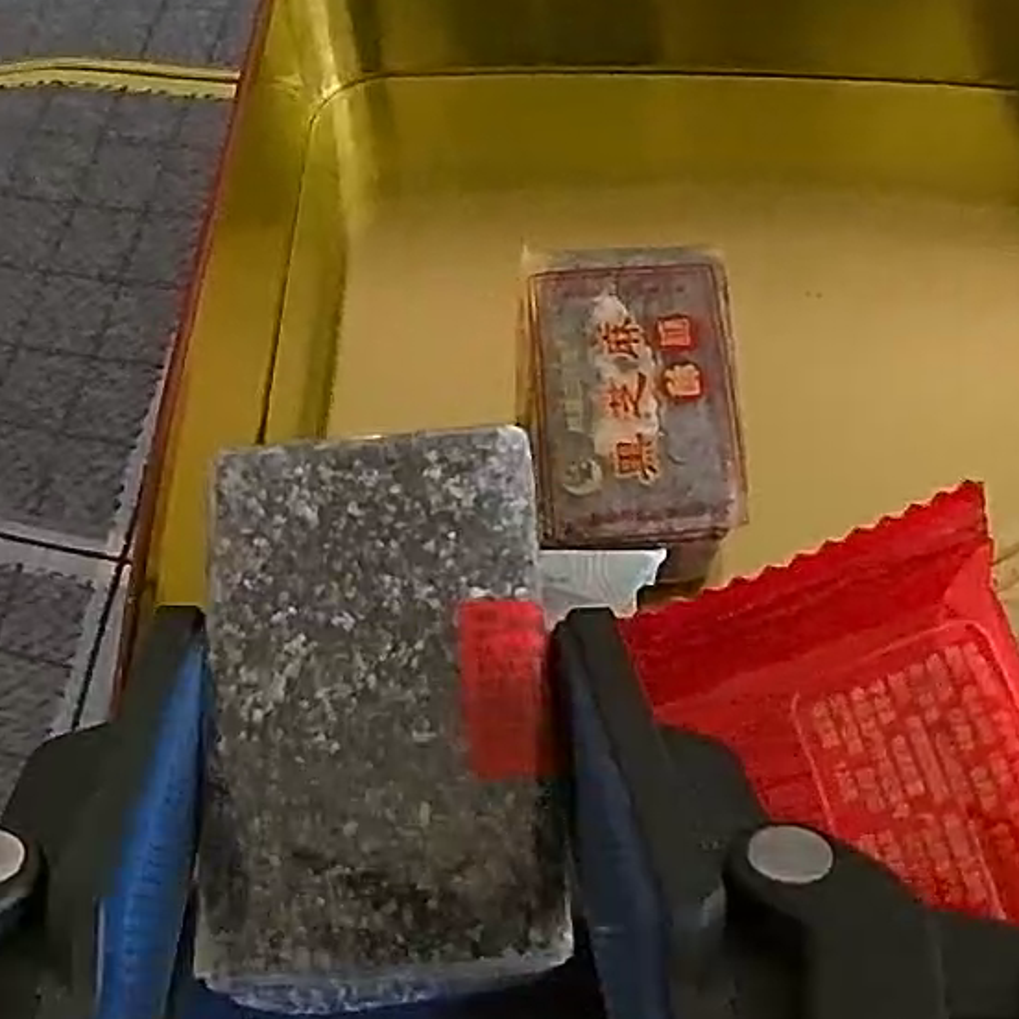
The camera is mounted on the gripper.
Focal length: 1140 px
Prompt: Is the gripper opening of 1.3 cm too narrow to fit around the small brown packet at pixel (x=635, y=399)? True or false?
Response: true

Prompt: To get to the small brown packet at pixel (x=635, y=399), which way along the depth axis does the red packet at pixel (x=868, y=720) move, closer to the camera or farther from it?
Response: farther

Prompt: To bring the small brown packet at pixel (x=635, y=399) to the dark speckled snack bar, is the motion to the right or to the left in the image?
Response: left

